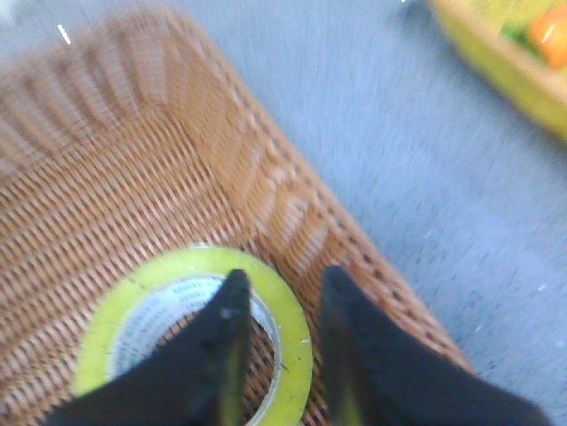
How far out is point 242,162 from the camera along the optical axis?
0.275 m

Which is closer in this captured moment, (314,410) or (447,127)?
(314,410)

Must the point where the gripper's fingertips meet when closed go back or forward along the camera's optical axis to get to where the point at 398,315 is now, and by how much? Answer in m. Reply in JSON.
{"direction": "forward", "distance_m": 0.094}

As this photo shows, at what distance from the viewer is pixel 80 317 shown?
25.9 centimetres

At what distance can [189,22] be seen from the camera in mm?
293

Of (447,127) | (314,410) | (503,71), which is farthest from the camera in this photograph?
(447,127)

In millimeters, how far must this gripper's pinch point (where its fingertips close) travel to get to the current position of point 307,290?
142

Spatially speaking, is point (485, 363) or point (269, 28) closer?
point (485, 363)

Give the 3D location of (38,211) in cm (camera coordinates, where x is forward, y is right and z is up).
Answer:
(29.2, -16.2, -1.1)

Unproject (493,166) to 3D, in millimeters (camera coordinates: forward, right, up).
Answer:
(319, 152, 21)

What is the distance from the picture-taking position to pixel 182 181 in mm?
300

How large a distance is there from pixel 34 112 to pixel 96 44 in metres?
0.061

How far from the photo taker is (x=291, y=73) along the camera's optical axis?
36.7 cm

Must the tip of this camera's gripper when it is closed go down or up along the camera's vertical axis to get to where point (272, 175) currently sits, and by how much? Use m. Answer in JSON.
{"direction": "up", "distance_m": 0.045}

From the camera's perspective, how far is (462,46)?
0.328 meters

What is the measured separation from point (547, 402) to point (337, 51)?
291 millimetres

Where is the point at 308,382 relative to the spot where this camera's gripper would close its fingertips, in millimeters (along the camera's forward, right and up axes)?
(77, 11, -49)

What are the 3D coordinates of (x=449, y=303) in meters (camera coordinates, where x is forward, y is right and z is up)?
(0.273, 0.103, -0.067)

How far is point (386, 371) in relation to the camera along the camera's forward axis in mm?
65

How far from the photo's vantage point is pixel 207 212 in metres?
0.289

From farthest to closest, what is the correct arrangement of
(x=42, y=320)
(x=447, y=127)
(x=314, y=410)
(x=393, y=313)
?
(x=447, y=127)
(x=42, y=320)
(x=314, y=410)
(x=393, y=313)

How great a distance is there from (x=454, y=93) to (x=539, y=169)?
3.39 inches

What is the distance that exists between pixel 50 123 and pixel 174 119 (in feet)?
0.267

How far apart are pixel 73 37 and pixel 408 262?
0.262m

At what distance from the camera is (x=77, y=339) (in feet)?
0.830

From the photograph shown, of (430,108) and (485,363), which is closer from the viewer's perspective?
(485,363)

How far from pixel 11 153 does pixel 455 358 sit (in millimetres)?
297
